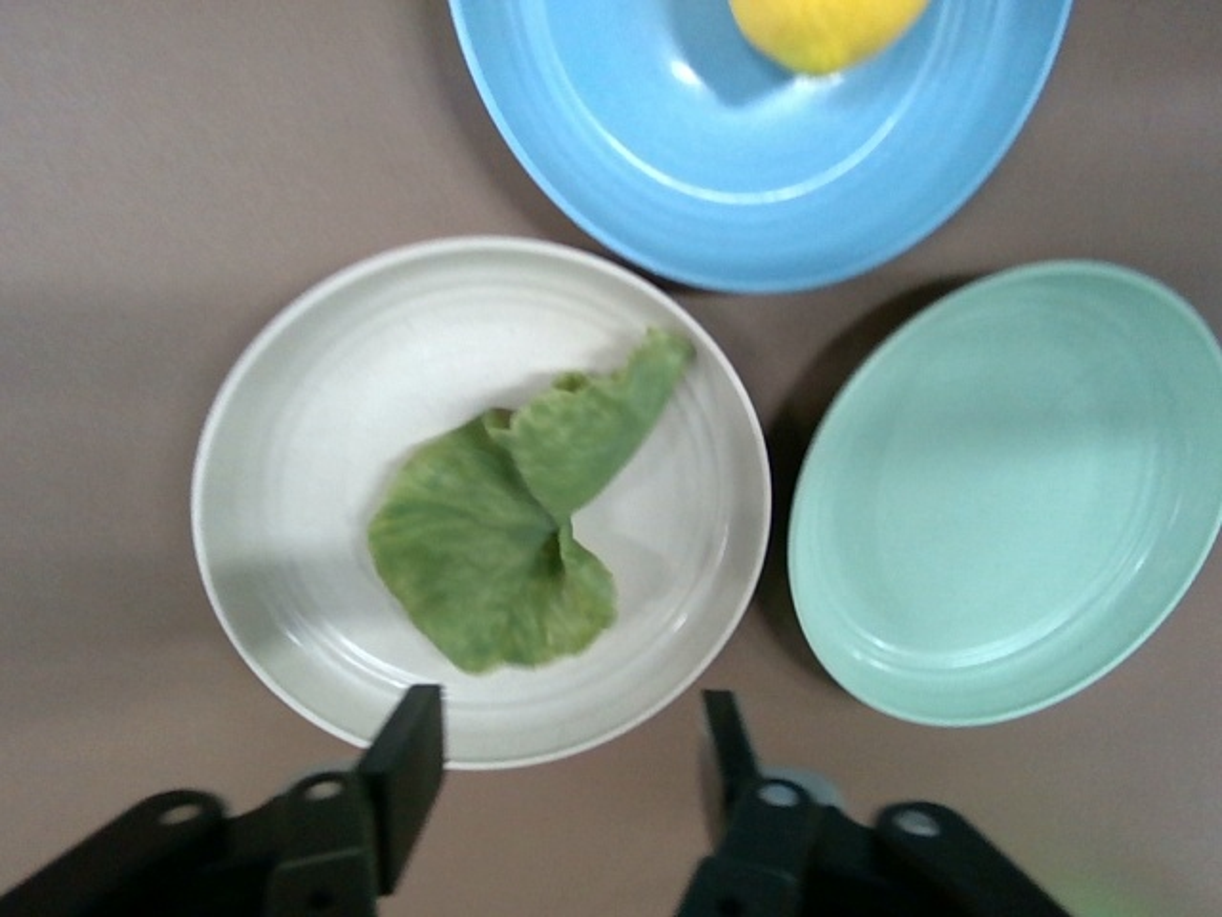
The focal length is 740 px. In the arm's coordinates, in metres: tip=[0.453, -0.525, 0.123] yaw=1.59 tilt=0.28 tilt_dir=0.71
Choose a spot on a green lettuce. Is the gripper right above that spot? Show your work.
Green lettuce: pixel (516, 528)
Where the gripper would land: (531, 545)
Gap right in the image ≈ -0.006 m
Gap up in the image ≈ 0.008 m
Image right, in the arm's axes = (cos(yaw), sin(yaw)) = (cos(1.59), sin(1.59)) = (-0.019, 1.000)
Image up, in the arm's axes = (-sin(yaw), cos(yaw)) = (-1.000, -0.019)
Move = gap right × image right + gap up × image up = -0.006 × (-0.019, 1.000) + 0.008 × (-1.000, -0.019) = (-0.008, -0.006) m
Goal = tip + move = (0.453, -0.525) + (-0.008, -0.006) = (0.445, -0.531) m
Length of the move = √((-0.008)² + (-0.006)²) = 0.010 m
Lined up (within 0.02 m)? 0.010 < 0.02, so yes
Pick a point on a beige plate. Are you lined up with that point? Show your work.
Beige plate: pixel (327, 438)
Where the gripper would land: (531, 545)
Gap right in the image ≈ -0.067 m
Gap up in the image ≈ 0.044 m
Image right, in the arm's axes = (cos(yaw), sin(yaw)) = (cos(1.59), sin(1.59)) = (-0.019, 1.000)
Image up, in the arm's axes = (-sin(yaw), cos(yaw)) = (-1.000, -0.019)
Move = gap right × image right + gap up × image up = -0.067 × (-0.019, 1.000) + 0.044 × (-1.000, -0.019) = (-0.043, -0.068) m
Goal = tip + move = (0.453, -0.525) + (-0.043, -0.068) = (0.410, -0.593) m
Length of the move = √((-0.043)² + (-0.068)²) = 0.080 m
Lined up (within 0.02 m)? 0.080 ≥ 0.02, so no
